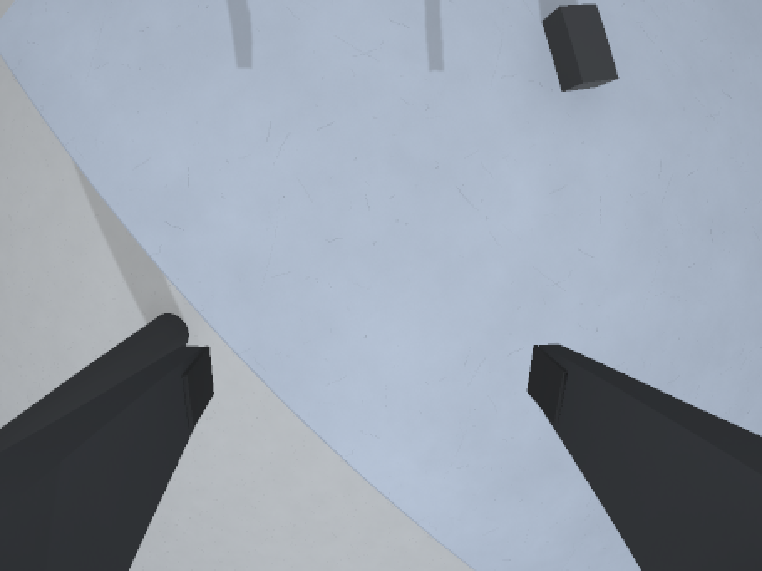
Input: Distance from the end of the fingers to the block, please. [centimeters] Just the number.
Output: 20.9
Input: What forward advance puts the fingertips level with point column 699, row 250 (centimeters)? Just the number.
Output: 12.9
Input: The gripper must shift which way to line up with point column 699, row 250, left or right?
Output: right
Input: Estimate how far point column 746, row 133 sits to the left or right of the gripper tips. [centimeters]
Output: 29.5 right
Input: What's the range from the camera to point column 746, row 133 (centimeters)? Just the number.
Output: 22.9
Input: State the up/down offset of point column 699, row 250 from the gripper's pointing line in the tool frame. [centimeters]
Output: 1.8 up
